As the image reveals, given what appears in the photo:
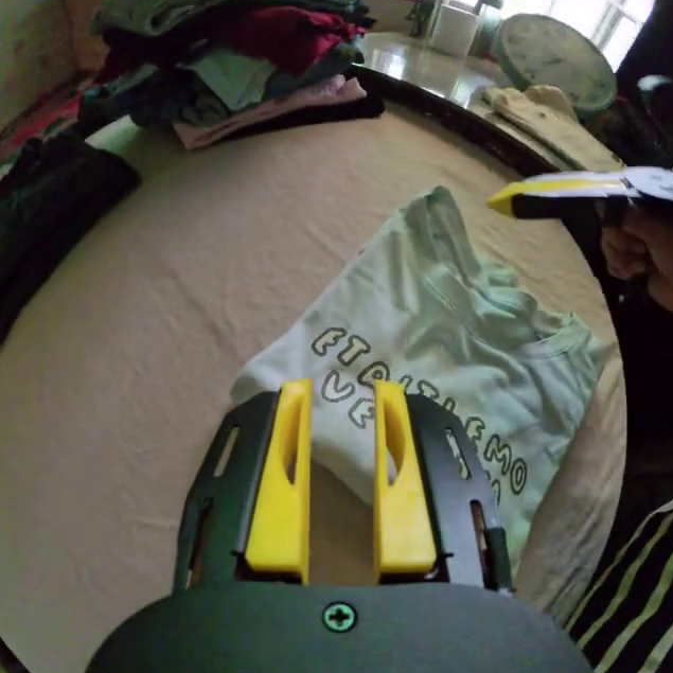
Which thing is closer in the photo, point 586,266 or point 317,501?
point 317,501

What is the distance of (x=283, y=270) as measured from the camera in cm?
27.2

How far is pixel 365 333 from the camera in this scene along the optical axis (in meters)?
0.24

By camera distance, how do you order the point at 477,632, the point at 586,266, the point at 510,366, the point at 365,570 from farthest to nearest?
the point at 586,266
the point at 510,366
the point at 365,570
the point at 477,632

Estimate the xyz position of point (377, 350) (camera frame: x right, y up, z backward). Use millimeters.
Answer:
(32, -10, -232)

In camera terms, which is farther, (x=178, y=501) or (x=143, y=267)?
(x=143, y=267)

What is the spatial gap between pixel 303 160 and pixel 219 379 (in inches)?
11.35

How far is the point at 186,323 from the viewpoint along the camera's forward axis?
24.6 cm

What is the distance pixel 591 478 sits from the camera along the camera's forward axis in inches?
8.10

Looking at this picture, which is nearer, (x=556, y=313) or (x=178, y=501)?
(x=178, y=501)

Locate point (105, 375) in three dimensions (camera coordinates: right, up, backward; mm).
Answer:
(-209, -27, -221)

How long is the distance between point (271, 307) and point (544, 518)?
1.004 ft

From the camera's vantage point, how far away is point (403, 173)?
1.146 ft

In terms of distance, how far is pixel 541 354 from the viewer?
0.25 m

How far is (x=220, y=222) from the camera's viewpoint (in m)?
0.30

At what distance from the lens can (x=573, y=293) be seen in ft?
0.98

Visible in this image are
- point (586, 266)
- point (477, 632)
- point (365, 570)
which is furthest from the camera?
point (586, 266)

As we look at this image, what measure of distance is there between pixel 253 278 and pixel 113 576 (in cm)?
28.3

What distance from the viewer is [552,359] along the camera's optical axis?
0.818 feet

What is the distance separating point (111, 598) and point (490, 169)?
26.06 inches

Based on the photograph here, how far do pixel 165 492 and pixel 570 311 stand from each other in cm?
44.4

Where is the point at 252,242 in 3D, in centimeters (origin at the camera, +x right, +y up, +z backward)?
(-8.2, 9.5, -28.6)

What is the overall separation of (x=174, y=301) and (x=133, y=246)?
4.14 inches
